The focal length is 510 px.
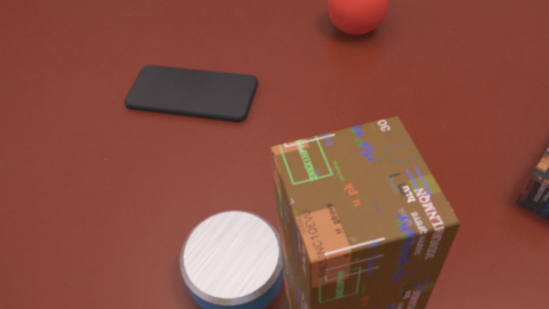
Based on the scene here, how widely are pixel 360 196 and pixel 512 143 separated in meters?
0.331

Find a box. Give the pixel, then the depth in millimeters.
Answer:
(360, 231), 231 millimeters

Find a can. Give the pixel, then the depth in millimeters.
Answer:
(233,264), 408 millimeters

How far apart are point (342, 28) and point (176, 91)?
8.15 inches

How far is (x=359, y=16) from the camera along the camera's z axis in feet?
1.915

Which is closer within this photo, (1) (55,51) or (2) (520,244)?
(2) (520,244)

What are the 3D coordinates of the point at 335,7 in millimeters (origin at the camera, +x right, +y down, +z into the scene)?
(70, -169, 593)

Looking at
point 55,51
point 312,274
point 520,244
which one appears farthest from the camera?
point 55,51

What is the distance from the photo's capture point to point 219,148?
0.529 metres

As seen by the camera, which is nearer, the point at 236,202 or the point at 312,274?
the point at 312,274

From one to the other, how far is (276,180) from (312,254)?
61mm

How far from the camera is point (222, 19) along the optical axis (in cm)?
66.4

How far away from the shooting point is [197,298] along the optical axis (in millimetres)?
405

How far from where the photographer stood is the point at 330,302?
263 millimetres

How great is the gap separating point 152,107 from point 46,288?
0.216 m

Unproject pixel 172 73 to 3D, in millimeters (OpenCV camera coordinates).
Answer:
(-119, -94, 593)

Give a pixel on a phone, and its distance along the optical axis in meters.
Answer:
[193, 93], 0.570 meters

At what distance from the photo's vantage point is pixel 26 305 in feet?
1.422

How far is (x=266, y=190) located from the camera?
1.618 feet

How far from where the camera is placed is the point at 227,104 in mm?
556
